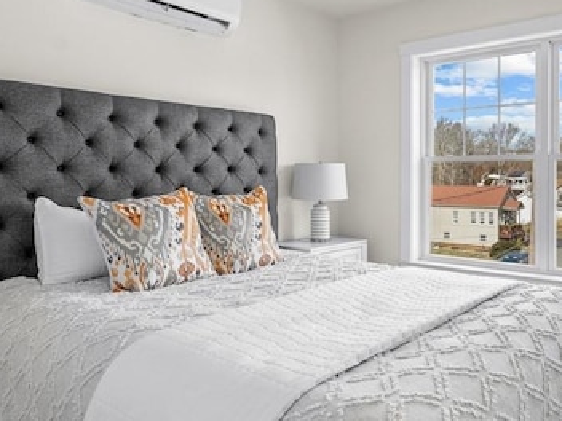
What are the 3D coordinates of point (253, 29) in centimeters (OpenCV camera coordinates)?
(-17, -117, 344)

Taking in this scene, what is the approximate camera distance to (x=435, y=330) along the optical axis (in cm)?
140

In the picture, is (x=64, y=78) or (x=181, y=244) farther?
(x=64, y=78)

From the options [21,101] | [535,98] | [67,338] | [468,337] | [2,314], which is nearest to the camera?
[468,337]

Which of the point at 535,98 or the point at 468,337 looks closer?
the point at 468,337

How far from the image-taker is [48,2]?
260cm

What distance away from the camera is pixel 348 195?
13.2 feet

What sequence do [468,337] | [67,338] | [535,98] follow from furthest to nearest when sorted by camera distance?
1. [535,98]
2. [67,338]
3. [468,337]

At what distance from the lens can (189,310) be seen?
172cm

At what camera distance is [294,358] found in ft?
3.92

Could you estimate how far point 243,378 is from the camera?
1.13 meters

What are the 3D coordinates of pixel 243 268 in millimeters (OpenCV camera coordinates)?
(-156, 260, 2459)

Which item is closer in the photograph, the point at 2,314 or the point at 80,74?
the point at 2,314

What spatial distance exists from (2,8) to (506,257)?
3.02 metres

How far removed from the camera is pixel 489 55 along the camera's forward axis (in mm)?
3285

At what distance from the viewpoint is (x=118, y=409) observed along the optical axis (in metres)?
1.29

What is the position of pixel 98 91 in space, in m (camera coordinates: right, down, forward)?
(-0.88, -0.59, 2.78)

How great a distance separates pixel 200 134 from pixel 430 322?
1975mm

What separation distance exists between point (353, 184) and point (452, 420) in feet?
10.1

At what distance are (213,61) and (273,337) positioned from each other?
88.8 inches

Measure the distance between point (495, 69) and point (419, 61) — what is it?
0.56 metres

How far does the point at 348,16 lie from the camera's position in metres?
3.95

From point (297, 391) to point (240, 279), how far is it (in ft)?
3.98
